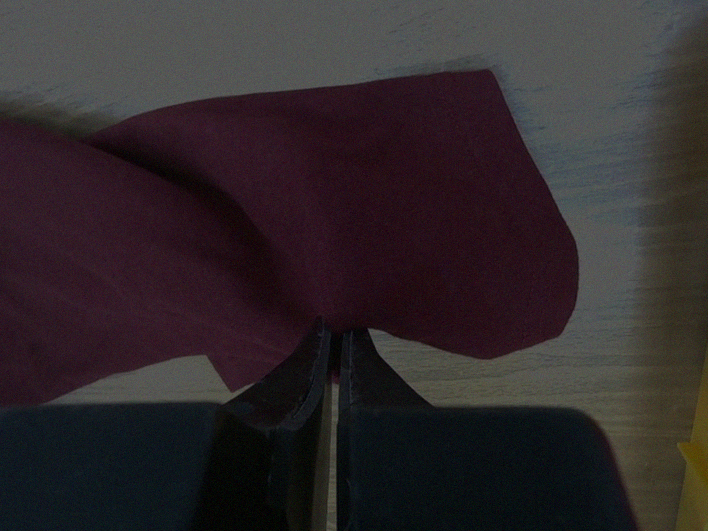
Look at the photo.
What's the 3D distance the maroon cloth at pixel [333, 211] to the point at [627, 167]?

About 0.122 m.

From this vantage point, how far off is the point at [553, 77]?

About 0.171 m.

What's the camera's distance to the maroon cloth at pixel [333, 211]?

About 0.173 m.

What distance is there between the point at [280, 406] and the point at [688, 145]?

About 0.186 m.

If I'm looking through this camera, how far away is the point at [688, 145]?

About 0.169 m.

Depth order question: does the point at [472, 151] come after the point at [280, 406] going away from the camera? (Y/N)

Y.

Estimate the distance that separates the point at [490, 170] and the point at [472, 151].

About 0.011 m.

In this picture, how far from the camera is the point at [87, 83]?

About 0.218 m.

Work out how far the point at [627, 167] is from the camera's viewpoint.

About 0.177 m.

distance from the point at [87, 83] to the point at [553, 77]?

About 0.219 m.

